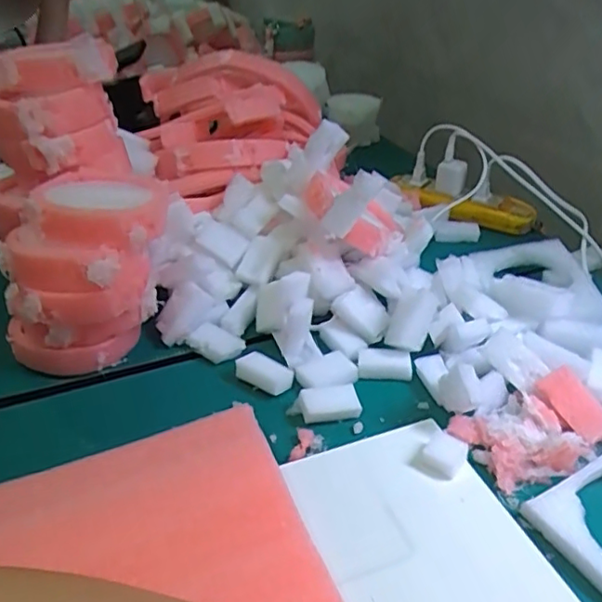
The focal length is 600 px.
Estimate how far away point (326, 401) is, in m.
0.44
